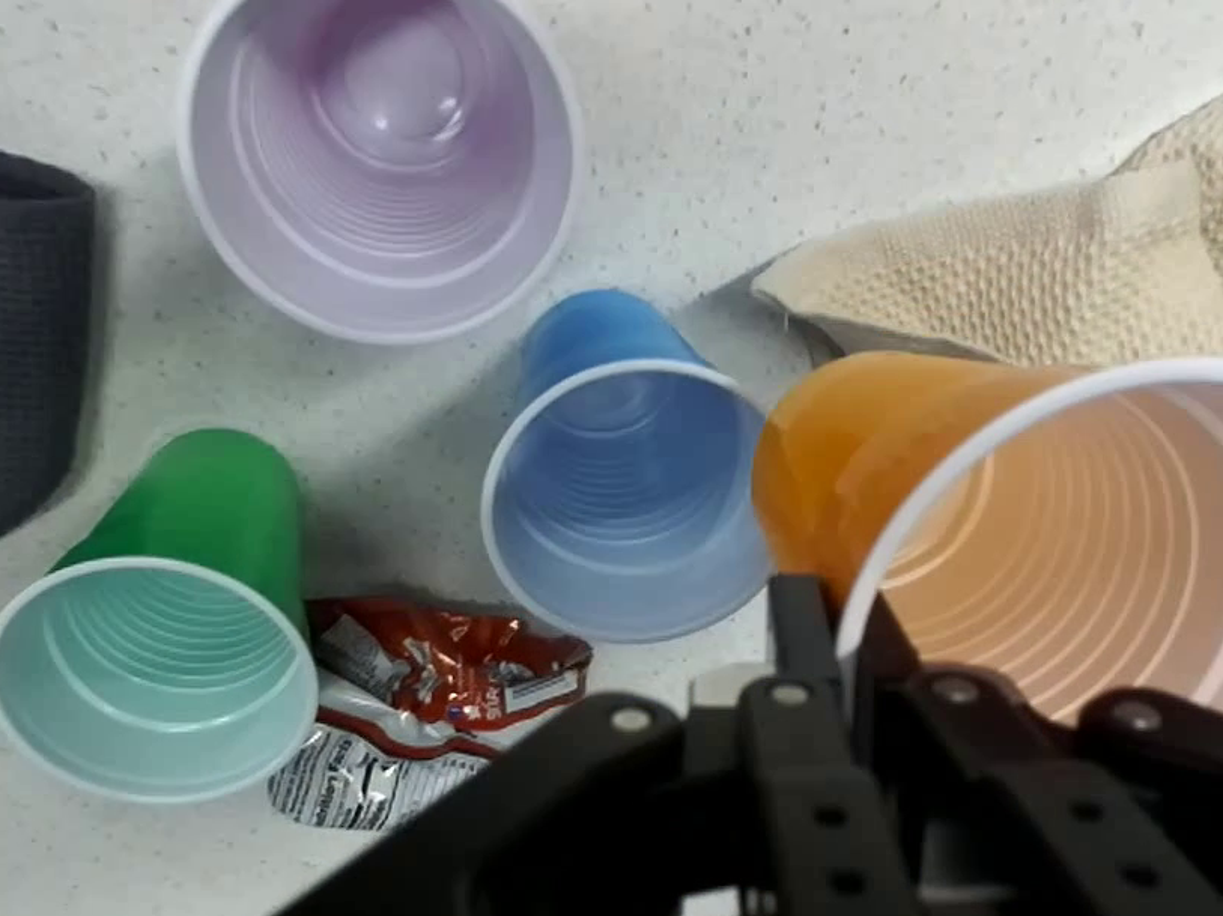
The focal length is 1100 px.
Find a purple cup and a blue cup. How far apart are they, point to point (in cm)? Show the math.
Purple cup: at (378, 148), depth ≈ 36.1 cm
Blue cup: at (619, 516), depth ≈ 36.8 cm
Difference in the image plane ≈ 14.4 cm
Depth difference = 36.8 - 36.1 = 0.7 cm
Straight-line distance = sqrt(difference in the image plane^2 + depth difference^2) = sqrt(14.4^2 + 0.7^2) = 14.4 cm
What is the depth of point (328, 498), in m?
0.430
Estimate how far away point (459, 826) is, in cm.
10.4
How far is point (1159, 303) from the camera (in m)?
0.371
